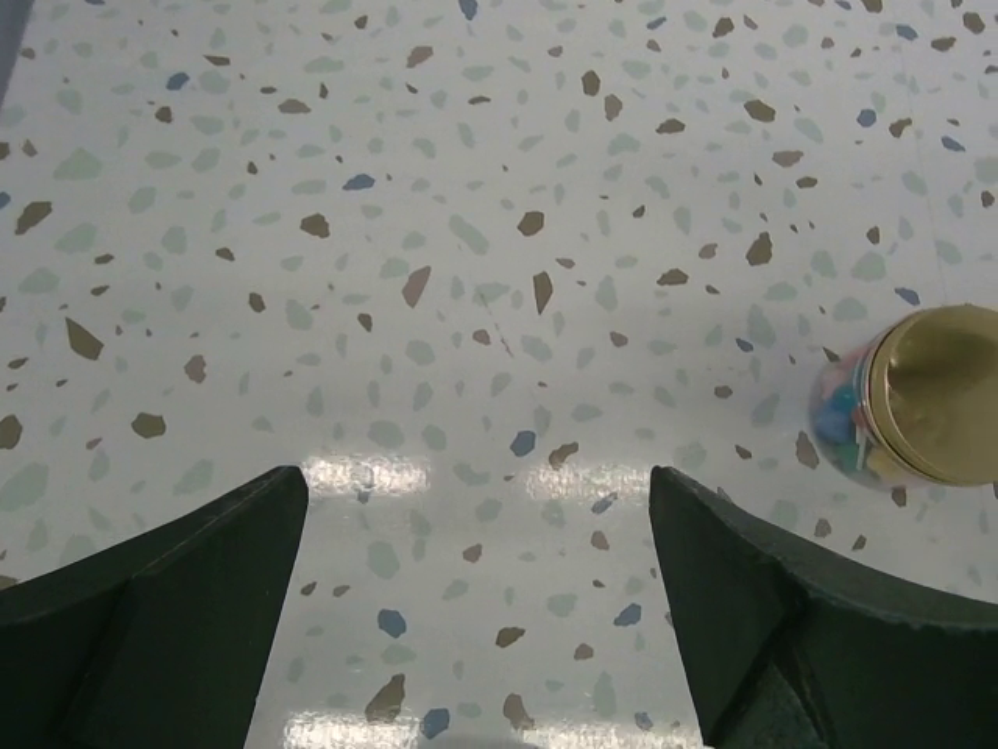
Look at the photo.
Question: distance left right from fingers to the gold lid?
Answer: Maybe 20.9 centimeters to the right.

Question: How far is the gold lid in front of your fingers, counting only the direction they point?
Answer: Around 11.1 centimeters forward.

